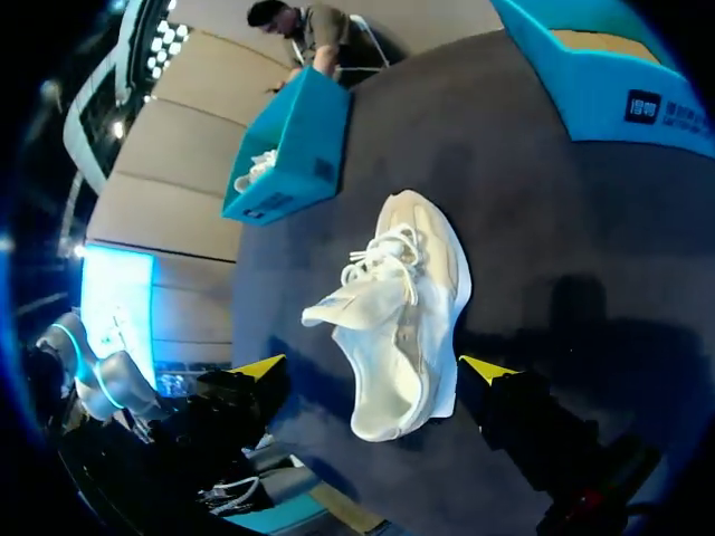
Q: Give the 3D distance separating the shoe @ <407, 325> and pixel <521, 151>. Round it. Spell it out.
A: ten inches
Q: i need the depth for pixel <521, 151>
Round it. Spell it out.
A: nine inches
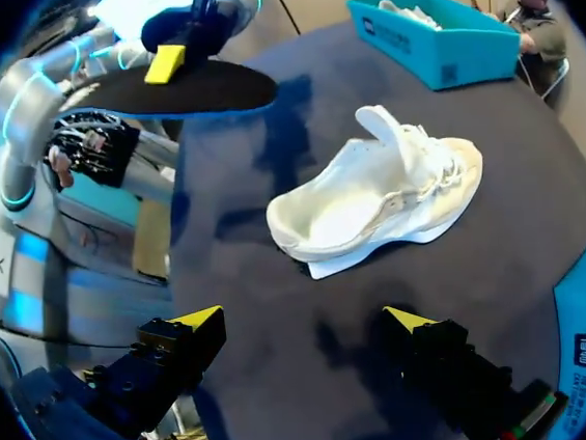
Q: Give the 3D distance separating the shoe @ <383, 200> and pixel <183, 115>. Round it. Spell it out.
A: six inches
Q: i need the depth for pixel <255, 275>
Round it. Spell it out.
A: thirteen inches
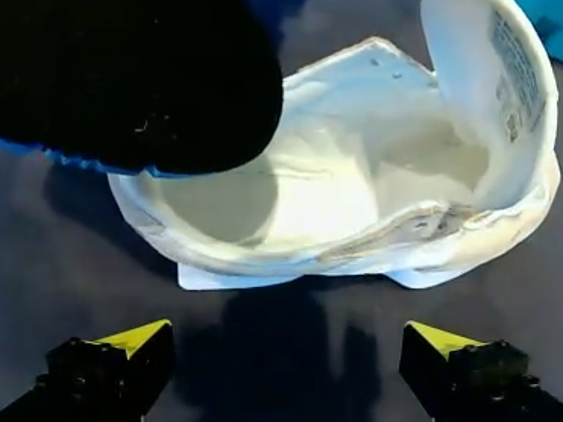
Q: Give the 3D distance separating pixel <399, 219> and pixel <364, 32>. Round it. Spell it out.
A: nine inches
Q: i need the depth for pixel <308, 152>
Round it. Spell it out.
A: seven inches
